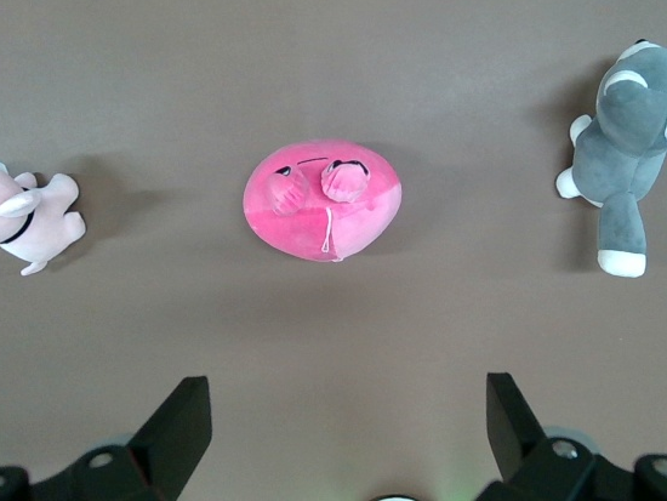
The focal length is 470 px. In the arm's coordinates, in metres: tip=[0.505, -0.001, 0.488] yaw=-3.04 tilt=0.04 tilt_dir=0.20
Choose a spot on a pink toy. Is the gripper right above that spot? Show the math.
Pink toy: at (319, 198)
Where the gripper would land: (380, 223)
Gap right in the image ~ -0.063 m
Gap up in the image ~ 0.035 m
Image right, in the arm's axes = (cos(yaw), sin(yaw)) = (cos(-3.04), sin(-3.04)) = (-0.995, -0.101)
Image up, in the arm's axes = (-sin(yaw), cos(yaw)) = (0.101, -0.995)
Move = gap right * image right + gap up * image up = -0.063 * (-0.995, -0.101) + 0.035 * (0.101, -0.995) = (0.066, -0.028) m
Goal = tip + move = (0.505, -0.001) + (0.066, -0.028) = (0.571, -0.029) m
Length of the move = sqrt(0.066**2 + (-0.028)**2) = 0.072 m
Lined up (within 0.02 m)? 0.072 >= 0.02, so no
